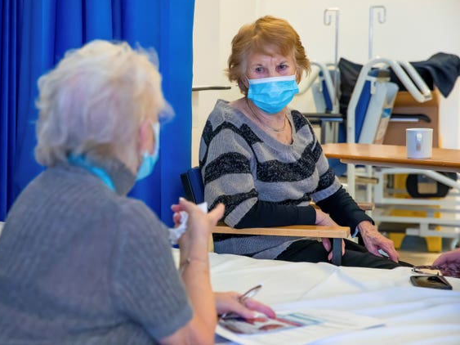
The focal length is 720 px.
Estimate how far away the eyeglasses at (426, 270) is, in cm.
211.1
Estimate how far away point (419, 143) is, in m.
3.000
